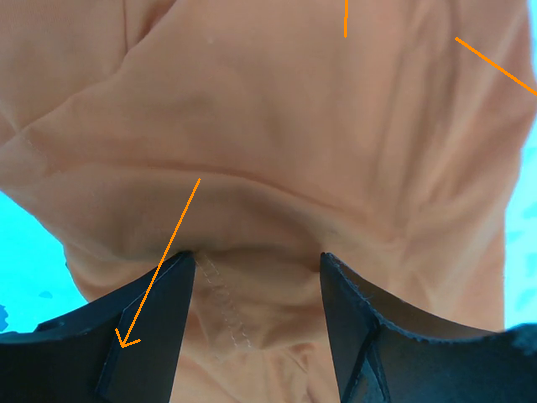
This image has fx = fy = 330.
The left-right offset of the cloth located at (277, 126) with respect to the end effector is 1 centimetre to the right.
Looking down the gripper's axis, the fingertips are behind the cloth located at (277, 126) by 4 centimetres.
